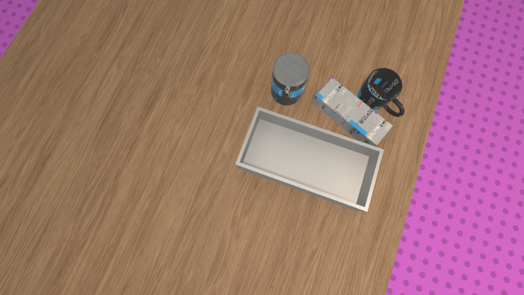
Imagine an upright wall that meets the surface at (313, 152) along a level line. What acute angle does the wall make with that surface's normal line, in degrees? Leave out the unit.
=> 0
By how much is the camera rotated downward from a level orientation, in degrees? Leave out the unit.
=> 77
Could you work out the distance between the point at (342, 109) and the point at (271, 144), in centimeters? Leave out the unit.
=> 17
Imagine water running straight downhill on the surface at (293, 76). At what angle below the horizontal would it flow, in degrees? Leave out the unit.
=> 0
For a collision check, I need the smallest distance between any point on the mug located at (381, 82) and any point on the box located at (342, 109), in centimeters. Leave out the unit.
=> 1
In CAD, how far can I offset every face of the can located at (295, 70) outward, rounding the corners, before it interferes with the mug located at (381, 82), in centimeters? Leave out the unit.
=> 13
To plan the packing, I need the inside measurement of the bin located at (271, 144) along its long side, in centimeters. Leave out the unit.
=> 26
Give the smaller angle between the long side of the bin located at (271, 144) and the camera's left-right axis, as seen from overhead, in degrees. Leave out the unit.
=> 20
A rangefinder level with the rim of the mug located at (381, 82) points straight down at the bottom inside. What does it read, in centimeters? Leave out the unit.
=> 6
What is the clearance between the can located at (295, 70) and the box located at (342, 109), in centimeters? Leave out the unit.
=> 3
